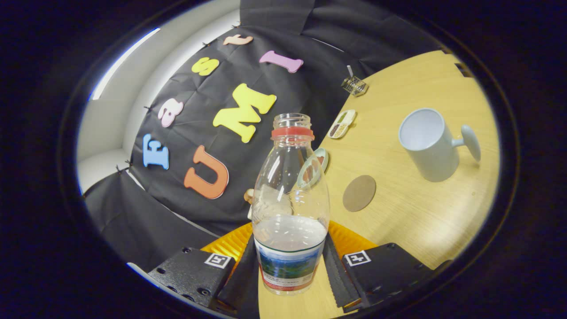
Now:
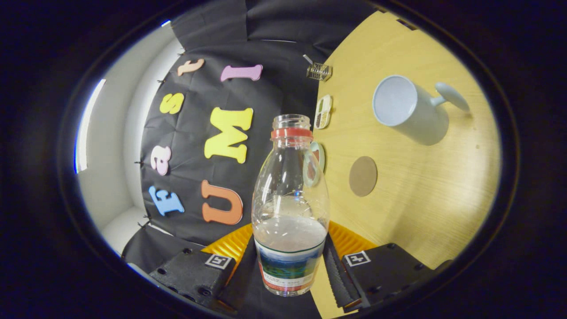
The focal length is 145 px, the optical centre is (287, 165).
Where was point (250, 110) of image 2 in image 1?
[273, 97]
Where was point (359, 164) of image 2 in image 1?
[359, 181]
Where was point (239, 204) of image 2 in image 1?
[225, 181]
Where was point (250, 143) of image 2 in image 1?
[260, 127]
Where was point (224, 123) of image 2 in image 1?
[244, 100]
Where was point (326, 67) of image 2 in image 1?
[363, 83]
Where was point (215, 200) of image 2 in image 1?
[203, 168]
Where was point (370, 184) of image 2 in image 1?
[364, 202]
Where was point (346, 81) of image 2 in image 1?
[377, 103]
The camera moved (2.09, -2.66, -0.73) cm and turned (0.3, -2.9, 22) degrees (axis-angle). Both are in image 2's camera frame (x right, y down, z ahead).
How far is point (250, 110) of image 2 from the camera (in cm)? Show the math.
Same point in image 1: (273, 97)
Lens distortion: too large to triangulate
Depth: about 79.5 cm
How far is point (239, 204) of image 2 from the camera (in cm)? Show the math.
Same point in image 1: (225, 181)
Lens distortion: too large to triangulate
Depth: about 82.7 cm
